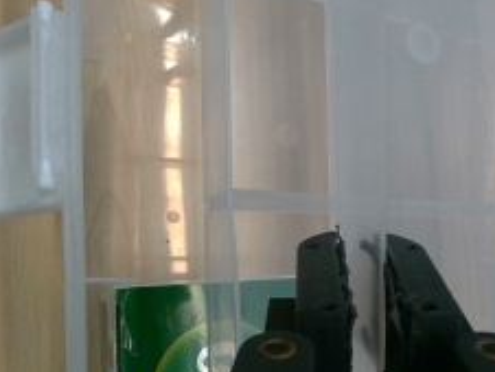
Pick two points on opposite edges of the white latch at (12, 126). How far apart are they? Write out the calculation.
Real size ~ 6.8 cm
Opposite edges: (12, 25), (12, 213)
Size in pixels = 213 - 25 = 188 px
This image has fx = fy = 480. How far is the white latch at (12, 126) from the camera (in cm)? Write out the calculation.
Distance = focal length * real size / size in pixels = 480 * 6.8 / 188 = 17.4 cm
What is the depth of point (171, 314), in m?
0.18
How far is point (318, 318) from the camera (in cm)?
7.6
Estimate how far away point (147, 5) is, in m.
0.27
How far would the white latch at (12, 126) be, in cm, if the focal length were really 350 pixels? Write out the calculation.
Distance = focal length * real size / size in pixels = 350 * 6.8 / 188 = 12.7 cm
